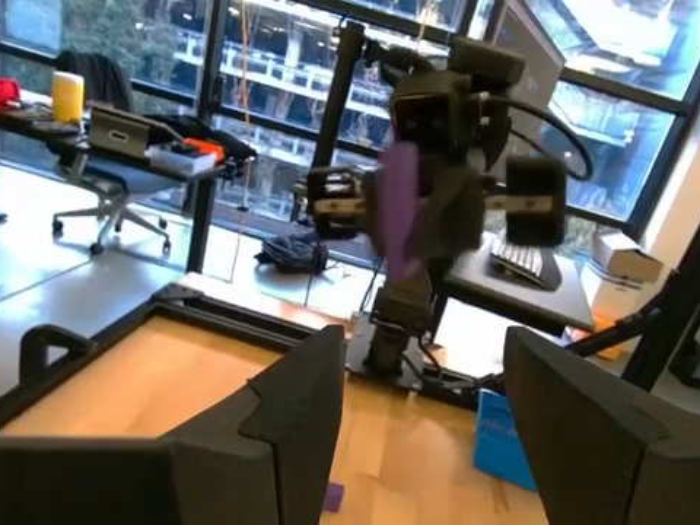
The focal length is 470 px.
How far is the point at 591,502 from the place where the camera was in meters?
0.067

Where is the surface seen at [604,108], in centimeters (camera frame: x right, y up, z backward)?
(172.7, 104.5, -308.0)

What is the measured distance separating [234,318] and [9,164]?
3848mm

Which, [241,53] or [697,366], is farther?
[241,53]

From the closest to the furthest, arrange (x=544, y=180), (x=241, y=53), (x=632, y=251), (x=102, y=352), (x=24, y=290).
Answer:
(x=544, y=180)
(x=102, y=352)
(x=24, y=290)
(x=632, y=251)
(x=241, y=53)

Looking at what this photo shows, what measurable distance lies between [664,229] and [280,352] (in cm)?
300.1

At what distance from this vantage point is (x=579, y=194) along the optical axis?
3.257 m

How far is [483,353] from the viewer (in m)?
0.849

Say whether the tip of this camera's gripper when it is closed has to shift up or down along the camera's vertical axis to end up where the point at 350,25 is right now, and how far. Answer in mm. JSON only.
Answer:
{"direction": "up", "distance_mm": 563}

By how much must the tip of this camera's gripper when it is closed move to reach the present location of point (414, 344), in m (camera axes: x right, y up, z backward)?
(0.085, -0.109, -0.626)

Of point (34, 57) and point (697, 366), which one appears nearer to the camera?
point (697, 366)

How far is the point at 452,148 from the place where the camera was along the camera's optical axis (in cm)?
35.0

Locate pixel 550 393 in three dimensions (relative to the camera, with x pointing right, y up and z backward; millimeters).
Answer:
(35, -22, -78)

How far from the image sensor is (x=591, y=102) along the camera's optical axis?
10.122 feet

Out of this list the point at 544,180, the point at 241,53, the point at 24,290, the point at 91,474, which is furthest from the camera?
the point at 241,53

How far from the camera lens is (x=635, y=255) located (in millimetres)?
2902

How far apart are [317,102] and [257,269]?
127.7cm

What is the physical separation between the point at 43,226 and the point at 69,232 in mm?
150

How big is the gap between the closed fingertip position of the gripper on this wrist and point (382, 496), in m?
0.474

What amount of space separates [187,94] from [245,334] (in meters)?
3.255

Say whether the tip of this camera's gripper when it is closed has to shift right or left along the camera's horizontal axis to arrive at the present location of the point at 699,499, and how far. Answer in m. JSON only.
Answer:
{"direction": "right", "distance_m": 0.019}

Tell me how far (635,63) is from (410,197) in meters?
3.466

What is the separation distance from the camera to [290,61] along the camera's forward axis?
132.59 inches

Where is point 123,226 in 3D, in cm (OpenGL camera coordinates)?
(-152.5, 24.1, -328.5)

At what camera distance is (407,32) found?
3.179m

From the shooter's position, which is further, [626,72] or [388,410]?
[626,72]

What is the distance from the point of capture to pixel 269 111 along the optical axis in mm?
3466
